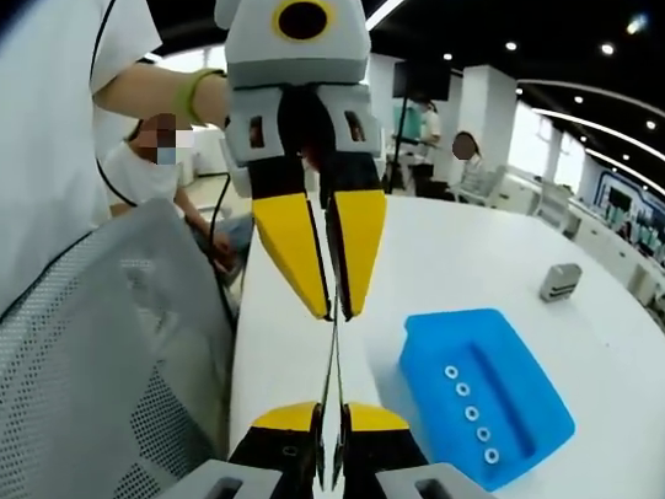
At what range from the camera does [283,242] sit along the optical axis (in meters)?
0.088

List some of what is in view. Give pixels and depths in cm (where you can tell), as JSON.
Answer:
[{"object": "washers", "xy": [472, 411], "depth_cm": 17.7}, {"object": "blue container", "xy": [548, 436]}, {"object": "thin tweezers", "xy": [341, 390]}, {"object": "table", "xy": [449, 257], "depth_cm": 44.8}]

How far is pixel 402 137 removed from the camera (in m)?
1.739

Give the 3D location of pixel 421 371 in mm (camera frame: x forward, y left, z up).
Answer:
(200, -78, -105)

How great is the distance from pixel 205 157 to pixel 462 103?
14.423ft

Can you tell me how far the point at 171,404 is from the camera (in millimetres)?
152

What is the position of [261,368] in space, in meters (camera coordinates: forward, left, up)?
(0.216, 0.066, -0.109)

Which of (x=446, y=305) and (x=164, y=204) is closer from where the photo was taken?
(x=164, y=204)

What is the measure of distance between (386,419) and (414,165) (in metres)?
2.387

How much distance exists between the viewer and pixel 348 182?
0.323 ft

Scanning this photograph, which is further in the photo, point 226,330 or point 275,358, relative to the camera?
point 226,330

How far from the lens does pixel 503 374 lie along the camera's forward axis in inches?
7.93

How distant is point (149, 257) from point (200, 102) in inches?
5.73

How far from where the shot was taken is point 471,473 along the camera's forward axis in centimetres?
12.3

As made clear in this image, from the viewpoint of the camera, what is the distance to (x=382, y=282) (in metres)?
0.359

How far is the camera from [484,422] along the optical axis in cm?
16.6
